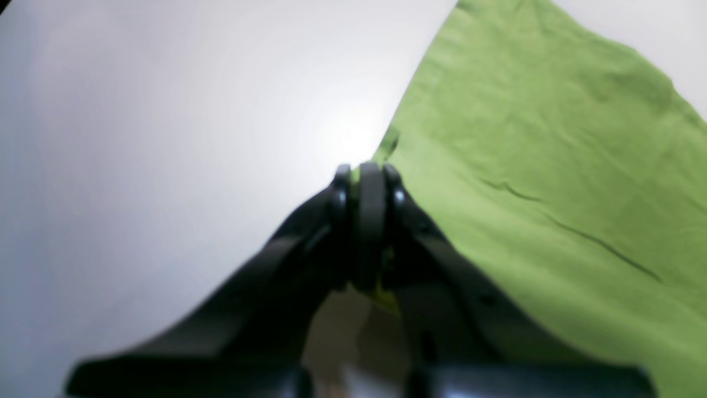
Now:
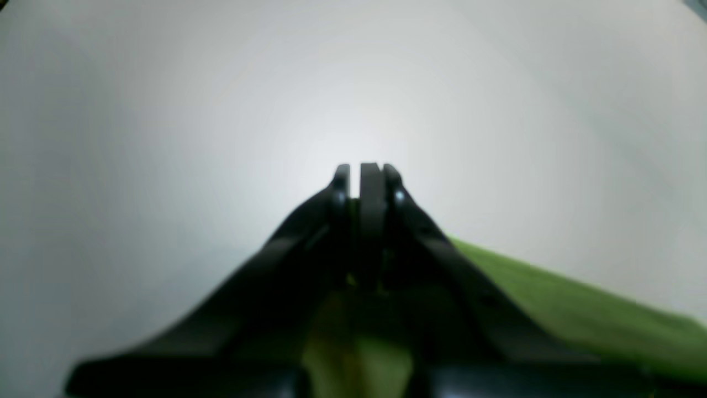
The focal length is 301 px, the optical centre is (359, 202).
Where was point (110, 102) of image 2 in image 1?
[198, 27]
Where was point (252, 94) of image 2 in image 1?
[317, 29]
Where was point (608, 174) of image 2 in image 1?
[629, 121]
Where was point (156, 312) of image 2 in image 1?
[241, 194]
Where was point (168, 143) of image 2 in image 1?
[247, 64]
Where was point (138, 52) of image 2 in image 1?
out of view
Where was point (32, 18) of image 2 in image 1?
out of view
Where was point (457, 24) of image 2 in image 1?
out of view
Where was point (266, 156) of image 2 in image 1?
[329, 80]
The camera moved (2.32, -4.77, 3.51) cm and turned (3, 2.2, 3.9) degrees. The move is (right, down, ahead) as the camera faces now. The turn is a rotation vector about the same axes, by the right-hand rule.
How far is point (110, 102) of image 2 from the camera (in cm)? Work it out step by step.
Same point in image 1: (198, 27)
Lens distortion: small
Corrected for the turn = (198, 27) rotated by (-3, -2.2, -3.9) degrees = (177, 55)
Disparity in x = 177 - 110 = 67 px
Pixels from centre = 177 - 359 = -182 px
Depth = (focal length * move right - pixels from centre * move ahead) / disparity = (301 * 2.32 - (-182) * 3.51) / 67 = (698.32 - (-638.82)) / 67 = 1337.14 / 67 = 20.0 cm
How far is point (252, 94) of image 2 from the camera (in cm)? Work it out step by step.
Same point in image 1: (317, 29)
Lens distortion: small
Corrected for the turn = (317, 29) rotated by (-3, -2.2, -3.9) degrees = (296, 52)
Disparity in x = 296 - 252 = 44 px
Pixels from centre = 296 - 359 = -63 px
Depth = (focal length * move right - pixels from centre * move ahead) / disparity = (301 * 2.32 - (-63) * 3.51) / 44 = (698.32 - (-221.13)) / 44 = 919.45 / 44 = 20.9 cm
